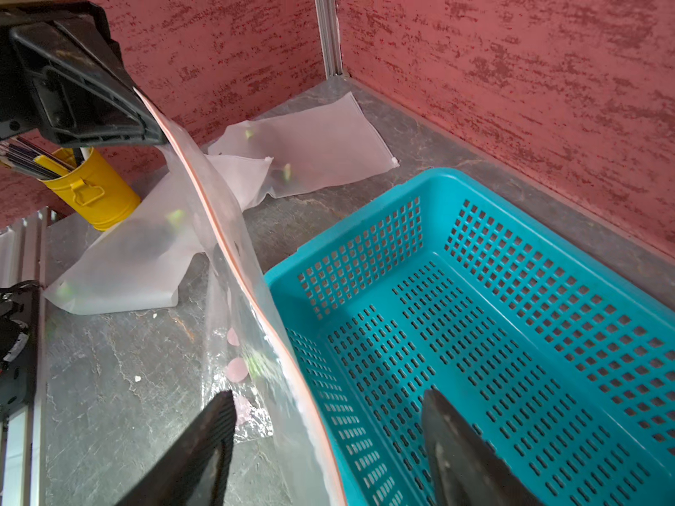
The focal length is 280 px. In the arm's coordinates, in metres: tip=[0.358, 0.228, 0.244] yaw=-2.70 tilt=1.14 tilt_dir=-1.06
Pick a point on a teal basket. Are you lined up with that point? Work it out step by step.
Teal basket: at (441, 294)
Spot straight below the gripper: (362, 455)
Error right in the image ≈ 0.104 m
Error up in the image ≈ 0.160 m
Image right, in the arm's axes = (cos(yaw), sin(yaw)) = (cos(-2.70), sin(-2.70)) = (-0.904, -0.427)
Image up, in the arm's axes = (-sin(yaw), cos(yaw)) = (0.427, -0.904)
Move = error right × image right + error up × image up = 0.104 × (-0.904, -0.427) + 0.160 × (0.427, -0.904) = (-0.026, -0.189) m
Goal = tip + move = (0.358, 0.228) + (-0.026, -0.189) = (0.332, 0.039) m
Distance to move = √((-0.026)² + (-0.189)²) = 0.191 m
Lined up (within 0.02 m)? 0.191 ≥ 0.02, so no
